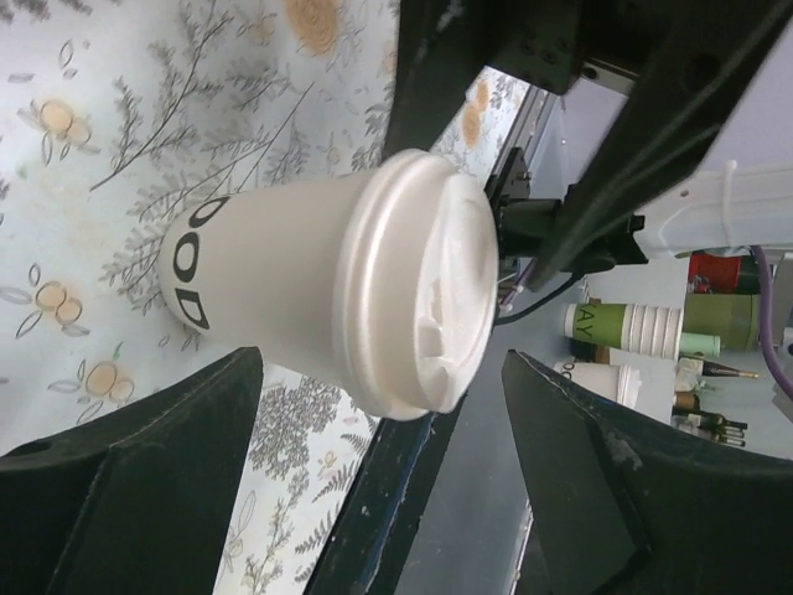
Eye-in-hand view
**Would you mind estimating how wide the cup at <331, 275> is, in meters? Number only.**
0.076

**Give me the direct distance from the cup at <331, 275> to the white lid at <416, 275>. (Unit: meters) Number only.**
0.025

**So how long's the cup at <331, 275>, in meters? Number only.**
0.114

